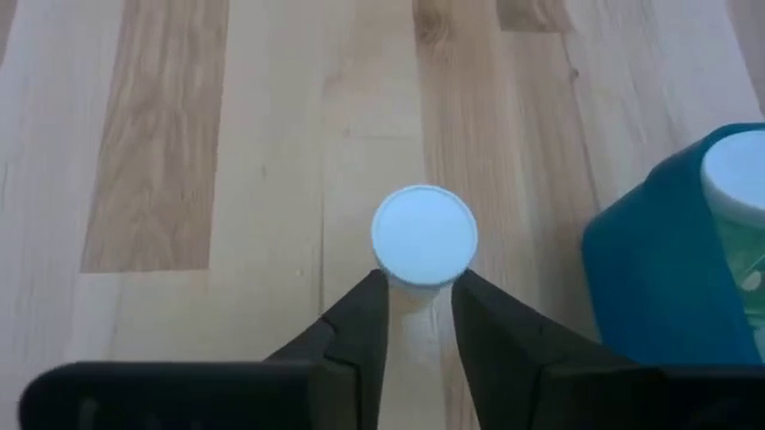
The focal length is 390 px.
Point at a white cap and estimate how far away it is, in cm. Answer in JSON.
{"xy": [423, 222], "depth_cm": 9.7}
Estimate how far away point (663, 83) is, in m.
0.196
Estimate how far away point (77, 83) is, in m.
0.164
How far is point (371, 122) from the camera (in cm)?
17.3
